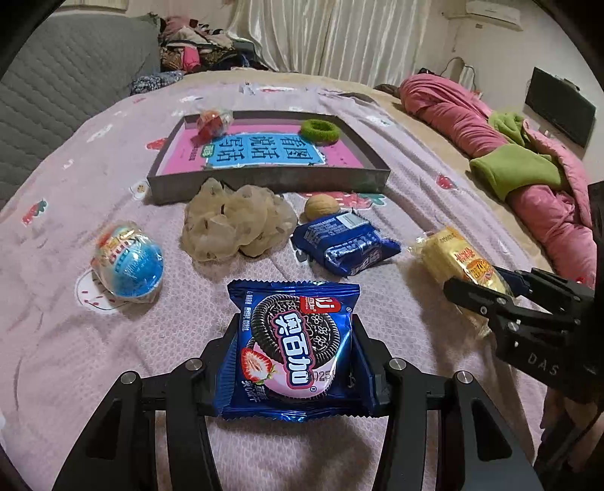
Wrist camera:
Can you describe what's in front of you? I'm looking across a bed in a bedroom, with snacks and small items spread over a patterned sheet, a shallow tray behind them, and black gripper jaws on either side of a snack packet up front.
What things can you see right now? I can see two blue snack packets, a yellow packet, two wrapped balls, a beige scrunched fabric piece, a walnut-like brown ball, a tray with a ring in it, a bed with bedding, a wall-mounted screen, an air conditioner and curtains.
More than 0.069 m between the camera and the blue wrapped toy egg @ (128,261)? Yes
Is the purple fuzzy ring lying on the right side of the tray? There is a fuzzy ring on the right side of the tray, but it's green, not purple.
Tell me the distance from the viewpoint to the red wrapped toy egg @ (213,123). In meters, please. 0.308 m
Estimate how far from the lens the shallow grey tray @ (272,181) is. In meters, please. 0.257 m
Distance from camera: which is greater, the walnut @ (321,207) or the blue strawberry cookie packet @ (293,348)? The walnut
